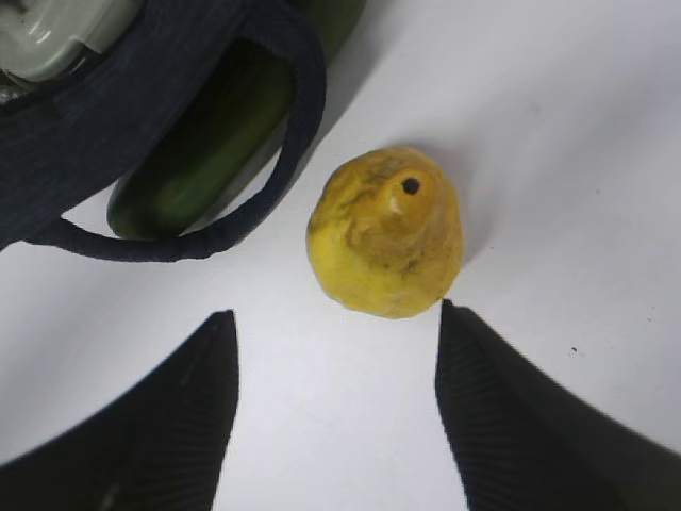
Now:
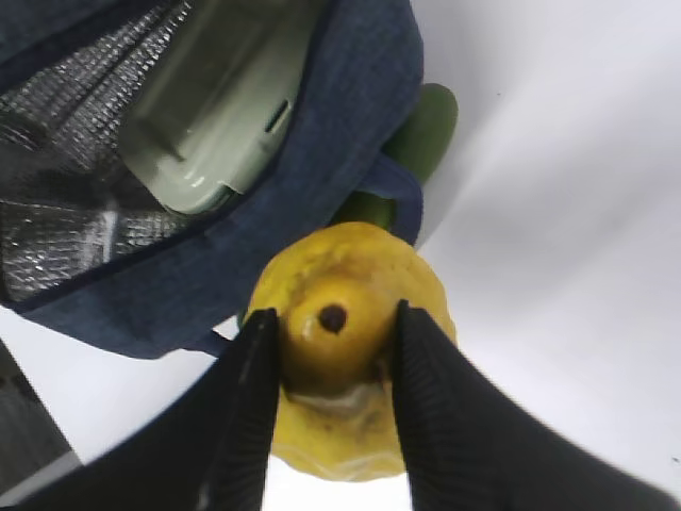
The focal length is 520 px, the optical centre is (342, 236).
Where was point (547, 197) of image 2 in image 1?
[466, 73]
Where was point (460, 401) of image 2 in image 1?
on the gripper
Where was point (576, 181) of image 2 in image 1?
[497, 55]
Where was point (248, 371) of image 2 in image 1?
on the gripper
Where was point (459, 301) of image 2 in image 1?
hidden
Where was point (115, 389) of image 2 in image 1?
out of view
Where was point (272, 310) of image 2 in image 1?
on the gripper
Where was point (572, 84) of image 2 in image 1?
out of view
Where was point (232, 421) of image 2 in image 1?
on the gripper
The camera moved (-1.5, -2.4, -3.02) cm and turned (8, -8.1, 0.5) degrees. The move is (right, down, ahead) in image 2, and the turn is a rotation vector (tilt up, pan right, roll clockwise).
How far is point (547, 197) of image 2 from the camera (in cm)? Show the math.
In image 1: (466, 73)
Lens distortion: small
Without the rotation = (466, 73) rotated by (-8, 8.1, -0.5) degrees = (540, 143)
Disparity in y = 143 - 197 = -54 px
Pixels from centre = 143 - 236 = -93 px
Depth = (focal length * move down - pixels from centre * move ahead) / disparity = (520 * (-2.4) - (-93) * (-3.02)) / (-54) = (-1248 - 280.86) / (-54) = -1528.86 / (-54) = 28.3 cm
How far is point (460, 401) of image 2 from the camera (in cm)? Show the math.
In image 1: it moves with the camera, so can't triangulate
Depth by eye ≈ 8.0 cm
